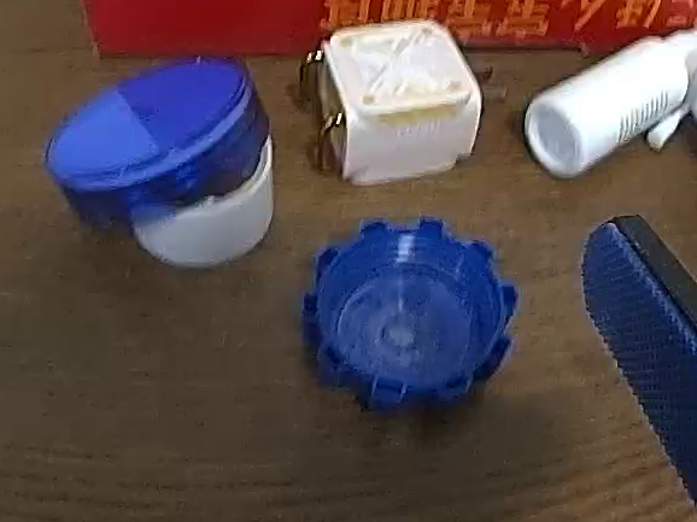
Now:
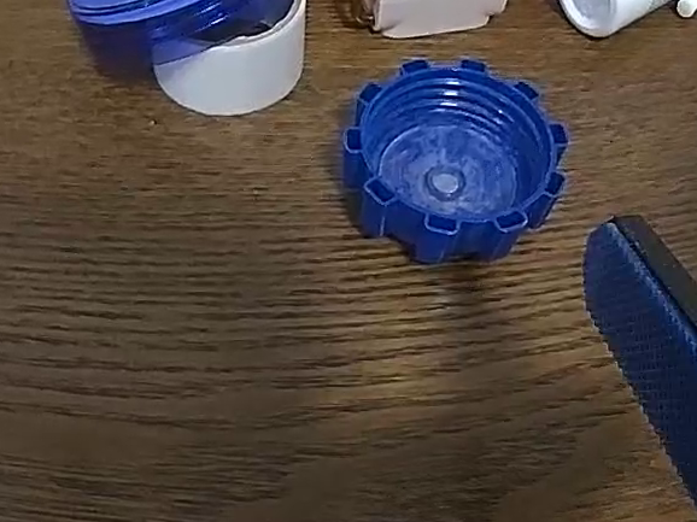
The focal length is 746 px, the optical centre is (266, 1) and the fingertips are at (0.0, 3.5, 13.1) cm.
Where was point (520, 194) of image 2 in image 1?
[471, 350]
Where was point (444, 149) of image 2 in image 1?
[402, 300]
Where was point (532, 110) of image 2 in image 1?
[486, 270]
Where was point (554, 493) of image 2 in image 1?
out of view
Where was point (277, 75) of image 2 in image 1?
[246, 230]
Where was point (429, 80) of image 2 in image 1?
[387, 241]
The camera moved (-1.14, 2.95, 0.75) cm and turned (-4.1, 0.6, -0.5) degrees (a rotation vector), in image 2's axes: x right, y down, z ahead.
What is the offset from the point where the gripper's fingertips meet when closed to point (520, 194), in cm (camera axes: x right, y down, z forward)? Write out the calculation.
In image 1: (471, 350)
Lens distortion: too large to triangulate
Estimated depth ~ 16.4 cm
Right of the camera ~ 6.0 cm
Down from the camera ~ 4.6 cm
Offset = (right, down, depth) - fingertips = (6.0, 4.6, 16.4) - (0.0, 3.5, 13.1) = (6.0, 1.1, 3.3) cm
Would the fingertips close on that exact spot? no
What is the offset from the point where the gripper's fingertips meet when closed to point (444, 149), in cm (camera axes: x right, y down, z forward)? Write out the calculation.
In image 1: (402, 300)
Lens distortion: too large to triangulate
Estimated depth ~ 17.5 cm
Right of the camera ~ 4.3 cm
Down from the camera ~ 3.6 cm
Offset = (right, down, depth) - fingertips = (4.3, 3.6, 17.5) - (0.0, 3.5, 13.1) = (4.3, 0.1, 4.4) cm
Would the fingertips close on that exact spot? no
